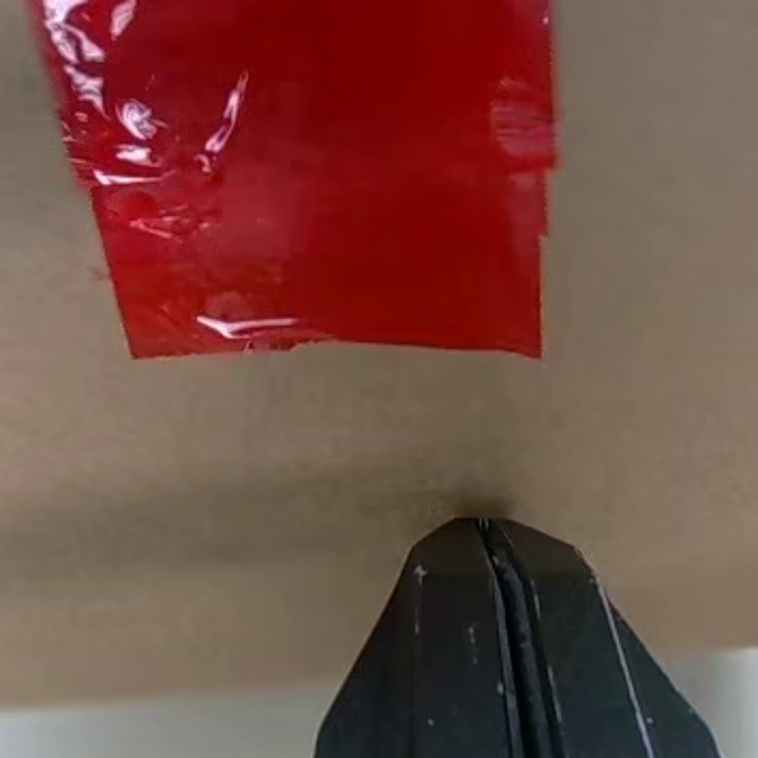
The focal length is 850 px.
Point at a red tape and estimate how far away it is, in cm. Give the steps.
Pixel: (302, 159)
Edge pixels: (76, 168), (549, 168)
Apparent size = 549 - 76 = 473 px
Physical size ≈ 4.0 cm
Depth = focal length * physical size / apparent size = 850 * 4.0 / 473 = 7.2 cm
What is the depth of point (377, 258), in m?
0.076
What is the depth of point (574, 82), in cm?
7.0
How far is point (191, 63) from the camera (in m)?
0.066
